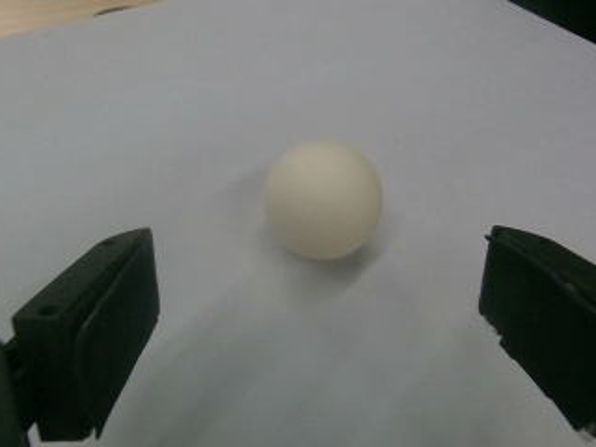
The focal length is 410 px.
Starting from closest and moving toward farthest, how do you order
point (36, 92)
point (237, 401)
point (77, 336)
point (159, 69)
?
point (77, 336), point (237, 401), point (36, 92), point (159, 69)

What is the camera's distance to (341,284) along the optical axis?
0.473 feet

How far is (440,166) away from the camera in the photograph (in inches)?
7.53

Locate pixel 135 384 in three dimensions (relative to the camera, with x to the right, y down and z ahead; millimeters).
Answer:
(-47, 46, 113)

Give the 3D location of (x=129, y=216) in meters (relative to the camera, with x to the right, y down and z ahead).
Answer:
(-0.062, -0.002, 0.146)

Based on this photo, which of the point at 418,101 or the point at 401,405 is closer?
the point at 401,405

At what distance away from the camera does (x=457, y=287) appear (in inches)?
5.96

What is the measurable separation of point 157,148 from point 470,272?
0.444 ft

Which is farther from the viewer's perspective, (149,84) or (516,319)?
(149,84)

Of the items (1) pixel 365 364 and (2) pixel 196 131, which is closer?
(1) pixel 365 364

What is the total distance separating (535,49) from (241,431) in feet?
0.998

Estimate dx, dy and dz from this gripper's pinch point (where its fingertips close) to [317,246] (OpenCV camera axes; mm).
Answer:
(2, 0, 17)

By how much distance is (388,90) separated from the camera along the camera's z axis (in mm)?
222

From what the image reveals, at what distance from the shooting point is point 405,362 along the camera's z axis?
13.1 centimetres

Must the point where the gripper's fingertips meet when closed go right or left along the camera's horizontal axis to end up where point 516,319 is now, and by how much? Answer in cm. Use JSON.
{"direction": "right", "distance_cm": 3.4}

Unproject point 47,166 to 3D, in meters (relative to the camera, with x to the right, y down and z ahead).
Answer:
(-0.098, -0.022, 0.153)

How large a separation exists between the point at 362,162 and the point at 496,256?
58mm

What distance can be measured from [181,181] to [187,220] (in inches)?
0.77

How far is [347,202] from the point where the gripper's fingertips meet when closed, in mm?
19

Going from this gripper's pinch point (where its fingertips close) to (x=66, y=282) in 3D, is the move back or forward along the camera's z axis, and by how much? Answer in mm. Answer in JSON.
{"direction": "back", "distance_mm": 44}

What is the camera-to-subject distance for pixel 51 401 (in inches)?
2.50

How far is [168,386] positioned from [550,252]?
0.329ft

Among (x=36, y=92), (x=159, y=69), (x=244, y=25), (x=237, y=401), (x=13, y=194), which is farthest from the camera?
(x=244, y=25)

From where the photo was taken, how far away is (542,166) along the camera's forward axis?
0.204 metres

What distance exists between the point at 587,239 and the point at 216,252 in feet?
0.516

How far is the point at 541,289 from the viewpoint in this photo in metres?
0.067

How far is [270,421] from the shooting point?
0.372 feet
